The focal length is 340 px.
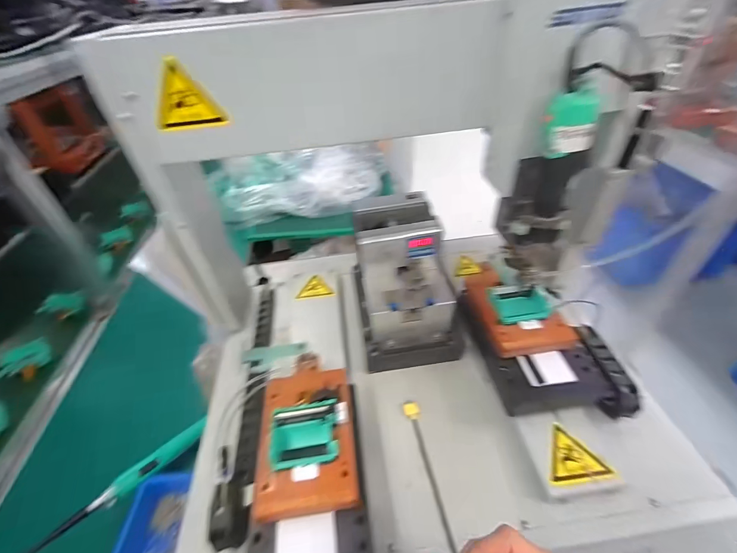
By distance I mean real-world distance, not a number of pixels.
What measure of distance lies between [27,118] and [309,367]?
1.927m

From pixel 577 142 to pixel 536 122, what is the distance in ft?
0.144

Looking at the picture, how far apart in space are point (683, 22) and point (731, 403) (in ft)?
5.284

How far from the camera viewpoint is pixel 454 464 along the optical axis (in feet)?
1.380

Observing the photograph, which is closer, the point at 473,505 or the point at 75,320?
the point at 473,505

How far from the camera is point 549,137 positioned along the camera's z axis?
1.124ft

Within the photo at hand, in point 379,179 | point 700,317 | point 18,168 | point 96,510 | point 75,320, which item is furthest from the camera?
point 700,317

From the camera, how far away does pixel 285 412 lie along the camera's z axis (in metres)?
0.378

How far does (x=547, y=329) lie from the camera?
1.498 ft

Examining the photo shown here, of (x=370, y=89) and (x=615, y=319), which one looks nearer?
(x=370, y=89)

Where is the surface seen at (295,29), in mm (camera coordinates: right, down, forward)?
(-103, -351, 480)

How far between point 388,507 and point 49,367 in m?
0.808

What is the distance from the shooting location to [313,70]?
523mm

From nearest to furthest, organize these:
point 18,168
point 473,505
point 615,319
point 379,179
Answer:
1. point 473,505
2. point 18,168
3. point 379,179
4. point 615,319

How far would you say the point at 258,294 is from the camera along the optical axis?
0.657 meters

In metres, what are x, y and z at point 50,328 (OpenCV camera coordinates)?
(-0.769, 0.125, 0.816)

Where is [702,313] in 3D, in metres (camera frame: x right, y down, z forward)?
(1.389, 0.153, 1.412)

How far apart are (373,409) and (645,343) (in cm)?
163.9

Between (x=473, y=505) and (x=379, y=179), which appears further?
(x=379, y=179)

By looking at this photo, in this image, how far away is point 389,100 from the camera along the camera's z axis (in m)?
0.561

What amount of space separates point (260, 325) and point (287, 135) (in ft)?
1.067

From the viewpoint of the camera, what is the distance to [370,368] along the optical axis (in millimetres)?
517

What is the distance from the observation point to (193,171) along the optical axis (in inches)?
19.08
